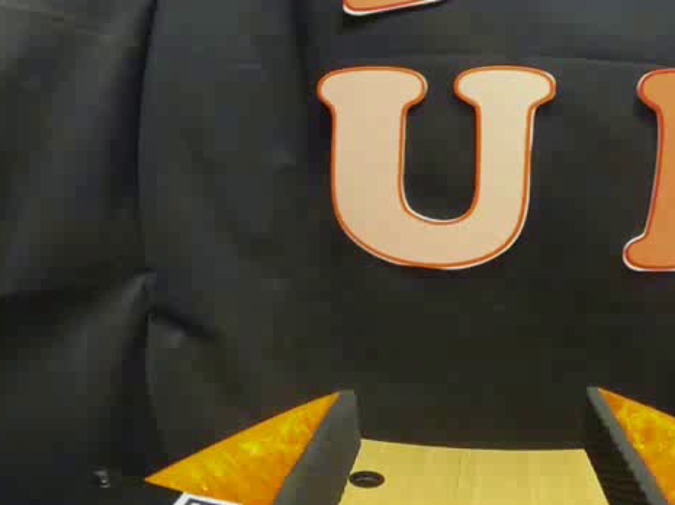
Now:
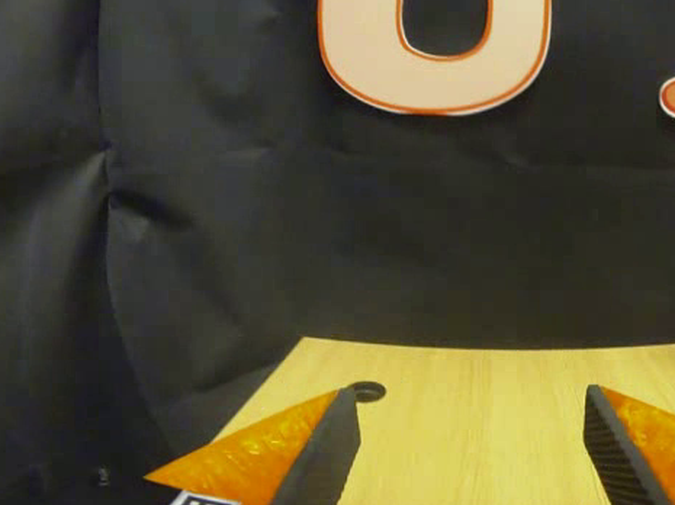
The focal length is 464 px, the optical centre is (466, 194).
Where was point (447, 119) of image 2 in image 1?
[442, 272]
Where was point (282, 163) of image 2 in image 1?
[300, 291]
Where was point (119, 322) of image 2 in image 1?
[155, 415]
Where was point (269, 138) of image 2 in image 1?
[288, 268]
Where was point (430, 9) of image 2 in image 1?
[427, 175]
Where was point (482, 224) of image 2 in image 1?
[471, 352]
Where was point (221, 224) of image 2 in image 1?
[246, 339]
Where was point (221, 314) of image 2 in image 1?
[243, 412]
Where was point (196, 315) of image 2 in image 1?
[221, 413]
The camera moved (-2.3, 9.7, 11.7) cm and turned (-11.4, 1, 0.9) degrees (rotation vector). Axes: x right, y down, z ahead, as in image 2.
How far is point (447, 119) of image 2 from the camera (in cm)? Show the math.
Same point in image 1: (442, 272)
Lens distortion: too large to triangulate
Depth ~ 59.6 cm
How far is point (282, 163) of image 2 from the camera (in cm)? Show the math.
Same point in image 1: (300, 291)
Lens distortion: too large to triangulate
Depth ~ 66.3 cm
